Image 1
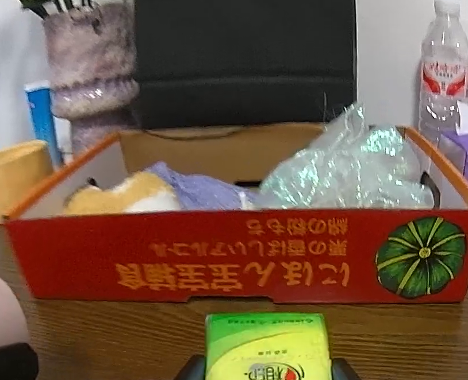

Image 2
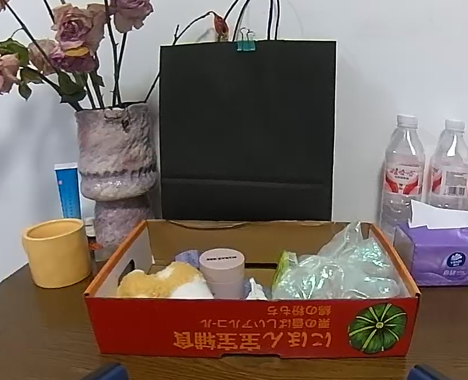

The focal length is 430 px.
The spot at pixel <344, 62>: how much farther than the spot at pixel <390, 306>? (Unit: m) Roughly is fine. 0.28 metres
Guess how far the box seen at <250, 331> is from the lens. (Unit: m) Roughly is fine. 0.39 metres
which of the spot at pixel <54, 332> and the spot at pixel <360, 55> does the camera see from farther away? the spot at pixel <360, 55>
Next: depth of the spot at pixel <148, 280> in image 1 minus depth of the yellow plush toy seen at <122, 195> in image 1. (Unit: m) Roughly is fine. -0.06 metres
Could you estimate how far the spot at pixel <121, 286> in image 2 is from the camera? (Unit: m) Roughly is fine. 0.47 metres
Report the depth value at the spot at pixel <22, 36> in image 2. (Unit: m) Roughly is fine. 0.77 metres
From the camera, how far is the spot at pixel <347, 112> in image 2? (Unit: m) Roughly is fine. 0.68 metres
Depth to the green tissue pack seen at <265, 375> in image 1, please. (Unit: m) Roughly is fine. 0.12 metres
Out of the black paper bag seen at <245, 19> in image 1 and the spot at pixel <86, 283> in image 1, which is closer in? the spot at pixel <86, 283> in image 1
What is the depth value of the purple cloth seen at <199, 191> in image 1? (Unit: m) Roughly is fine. 0.42 metres
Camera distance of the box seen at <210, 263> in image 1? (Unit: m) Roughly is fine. 0.27 metres
